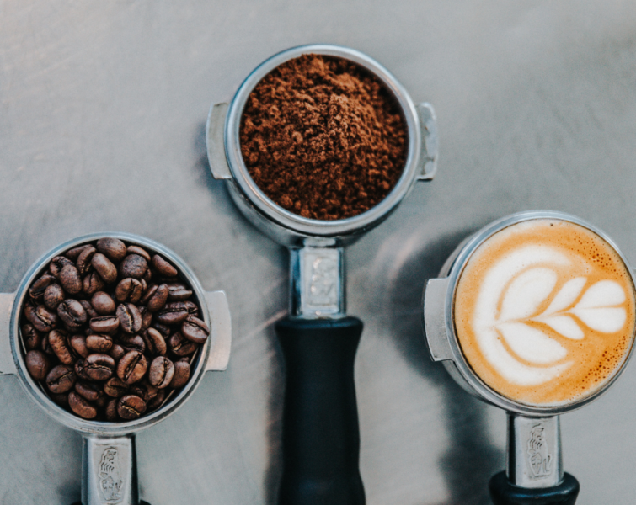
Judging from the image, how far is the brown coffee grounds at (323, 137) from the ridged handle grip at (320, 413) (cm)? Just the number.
10.0
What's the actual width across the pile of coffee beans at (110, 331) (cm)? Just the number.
6.2
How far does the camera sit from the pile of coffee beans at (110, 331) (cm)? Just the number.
28.3
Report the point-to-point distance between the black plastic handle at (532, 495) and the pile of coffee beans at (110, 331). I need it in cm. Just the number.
16.4
